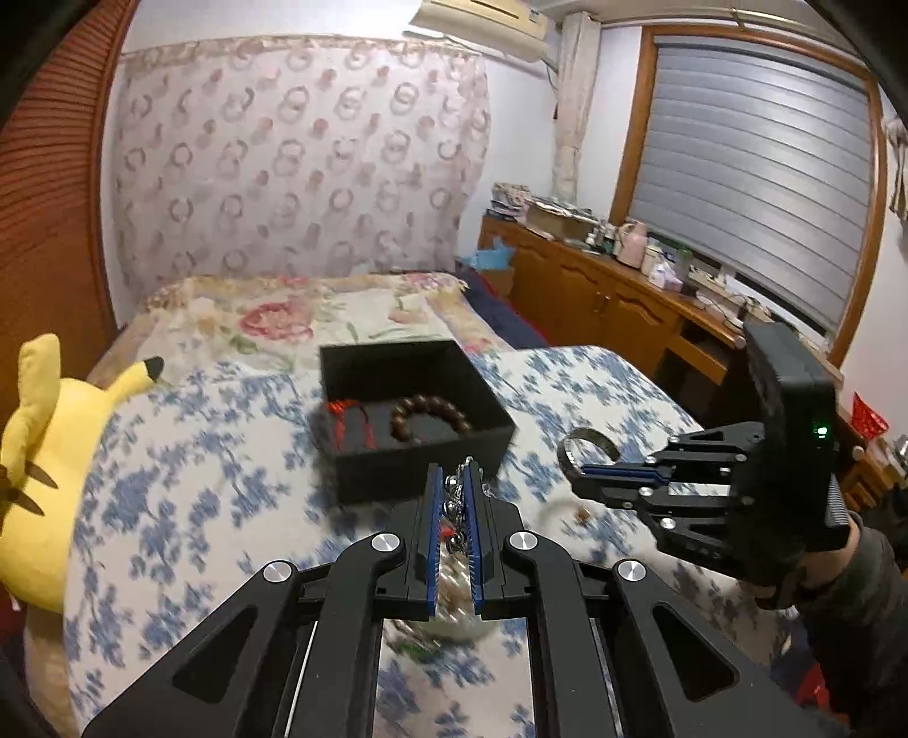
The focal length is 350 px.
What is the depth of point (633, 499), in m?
0.17
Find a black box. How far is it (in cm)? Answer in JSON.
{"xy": [376, 375], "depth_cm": 31.7}
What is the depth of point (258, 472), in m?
0.24
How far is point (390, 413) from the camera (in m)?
0.32
